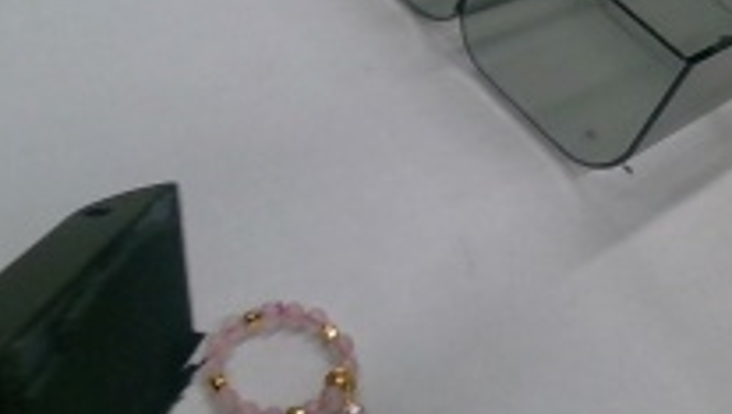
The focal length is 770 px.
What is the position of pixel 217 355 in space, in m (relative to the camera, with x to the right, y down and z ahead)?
(-0.027, 0.028, 0.146)

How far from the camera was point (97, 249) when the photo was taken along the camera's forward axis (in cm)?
7.5

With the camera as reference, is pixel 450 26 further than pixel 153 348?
Yes

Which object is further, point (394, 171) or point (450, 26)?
point (450, 26)

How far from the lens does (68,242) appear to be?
0.254ft

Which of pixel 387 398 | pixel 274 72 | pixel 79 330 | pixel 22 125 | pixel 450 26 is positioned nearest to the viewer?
pixel 79 330

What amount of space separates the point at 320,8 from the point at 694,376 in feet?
0.44

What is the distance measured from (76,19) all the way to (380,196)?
0.285 ft

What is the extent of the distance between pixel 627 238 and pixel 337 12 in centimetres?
9.9

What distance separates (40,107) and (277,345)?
0.08 m

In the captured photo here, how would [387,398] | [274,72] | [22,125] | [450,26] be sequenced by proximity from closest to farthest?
[387,398]
[22,125]
[274,72]
[450,26]

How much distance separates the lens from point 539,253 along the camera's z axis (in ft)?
0.58

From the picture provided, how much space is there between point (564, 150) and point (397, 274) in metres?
0.06

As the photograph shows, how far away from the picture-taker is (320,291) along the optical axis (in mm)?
159

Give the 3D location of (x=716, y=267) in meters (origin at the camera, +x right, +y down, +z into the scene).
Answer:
(0.087, 0.015, 0.183)

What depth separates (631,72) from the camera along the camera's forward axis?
16.6cm

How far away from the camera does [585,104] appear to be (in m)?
0.18

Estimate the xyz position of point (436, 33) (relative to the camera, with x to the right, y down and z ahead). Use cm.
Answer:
(2.0, -4.9, 21.6)

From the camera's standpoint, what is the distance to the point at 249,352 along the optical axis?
148mm

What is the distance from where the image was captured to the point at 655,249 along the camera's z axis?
183 mm

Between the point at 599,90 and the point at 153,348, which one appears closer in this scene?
the point at 153,348

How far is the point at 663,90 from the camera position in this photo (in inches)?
6.35
